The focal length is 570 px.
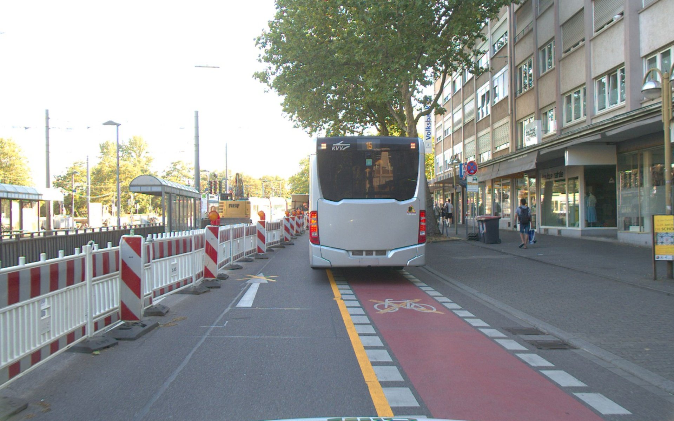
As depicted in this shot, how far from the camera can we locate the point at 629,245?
18.2 metres

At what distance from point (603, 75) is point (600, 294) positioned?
13.1 metres

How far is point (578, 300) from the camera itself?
31.5ft

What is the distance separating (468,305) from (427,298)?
85cm

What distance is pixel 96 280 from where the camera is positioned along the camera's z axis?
21.5 feet

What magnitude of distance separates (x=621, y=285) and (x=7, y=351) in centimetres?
1050

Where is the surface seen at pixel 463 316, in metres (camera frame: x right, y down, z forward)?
(1.83, 1.58, 8.54)

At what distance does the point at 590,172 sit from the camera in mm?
27470

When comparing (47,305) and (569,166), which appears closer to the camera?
(47,305)

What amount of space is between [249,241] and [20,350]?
13.5 m

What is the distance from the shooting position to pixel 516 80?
101 ft

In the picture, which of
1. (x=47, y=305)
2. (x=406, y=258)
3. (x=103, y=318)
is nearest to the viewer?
(x=47, y=305)

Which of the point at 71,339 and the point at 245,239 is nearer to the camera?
the point at 71,339

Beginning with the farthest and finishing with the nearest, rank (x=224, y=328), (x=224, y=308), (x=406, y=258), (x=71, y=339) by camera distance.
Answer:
1. (x=406, y=258)
2. (x=224, y=308)
3. (x=224, y=328)
4. (x=71, y=339)

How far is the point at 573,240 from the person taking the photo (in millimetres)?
21164

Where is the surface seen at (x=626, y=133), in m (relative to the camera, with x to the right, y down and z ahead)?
(8.95, -2.22, 17.87)

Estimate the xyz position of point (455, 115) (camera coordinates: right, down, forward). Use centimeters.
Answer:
(908, -695, 4538)

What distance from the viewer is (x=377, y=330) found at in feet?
24.4

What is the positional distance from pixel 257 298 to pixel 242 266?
208 inches

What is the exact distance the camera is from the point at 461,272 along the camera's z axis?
1419cm

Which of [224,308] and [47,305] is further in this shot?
[224,308]

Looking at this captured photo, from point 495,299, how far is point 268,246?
1255 centimetres

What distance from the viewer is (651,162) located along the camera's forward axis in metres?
18.4
